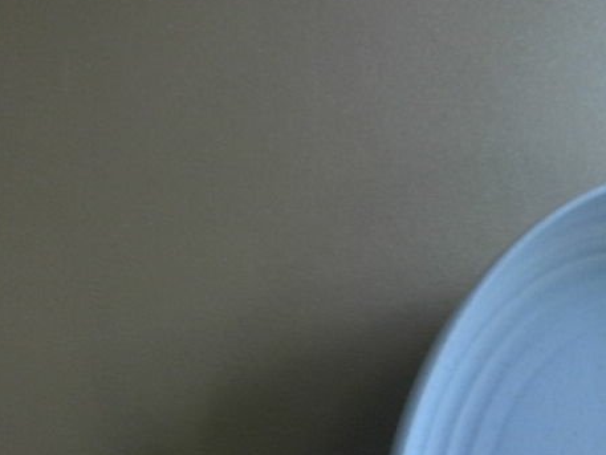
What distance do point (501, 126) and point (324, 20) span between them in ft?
0.304

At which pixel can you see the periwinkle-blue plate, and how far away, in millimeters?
(598, 430), 202 millimeters

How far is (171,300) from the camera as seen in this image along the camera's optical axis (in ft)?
0.685

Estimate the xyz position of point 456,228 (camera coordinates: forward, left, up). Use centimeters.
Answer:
(25.8, -6.5, -0.1)

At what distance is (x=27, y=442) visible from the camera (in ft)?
0.611

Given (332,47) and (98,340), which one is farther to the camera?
(332,47)

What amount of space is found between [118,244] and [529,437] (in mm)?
148

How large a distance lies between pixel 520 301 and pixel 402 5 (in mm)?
142

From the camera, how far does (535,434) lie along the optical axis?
19.5 cm

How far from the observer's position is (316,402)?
222 millimetres

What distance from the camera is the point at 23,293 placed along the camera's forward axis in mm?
193

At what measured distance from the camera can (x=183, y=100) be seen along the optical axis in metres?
0.222

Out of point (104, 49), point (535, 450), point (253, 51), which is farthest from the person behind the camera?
point (253, 51)

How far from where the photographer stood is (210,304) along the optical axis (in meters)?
0.213

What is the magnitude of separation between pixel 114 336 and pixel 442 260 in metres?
0.131

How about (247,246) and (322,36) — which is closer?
(247,246)

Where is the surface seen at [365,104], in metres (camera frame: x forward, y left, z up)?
(0.250, -0.025, 0.049)

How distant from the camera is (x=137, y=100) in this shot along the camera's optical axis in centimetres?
21.6
